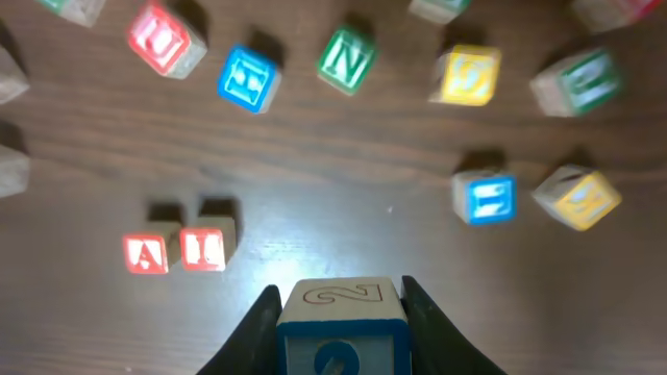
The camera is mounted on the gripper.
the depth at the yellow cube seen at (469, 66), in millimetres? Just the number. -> 210
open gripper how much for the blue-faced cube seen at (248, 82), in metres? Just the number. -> 0.034
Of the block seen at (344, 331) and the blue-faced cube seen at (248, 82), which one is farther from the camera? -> blue-faced cube
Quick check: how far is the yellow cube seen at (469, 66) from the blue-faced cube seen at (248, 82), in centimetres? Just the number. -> 13.9
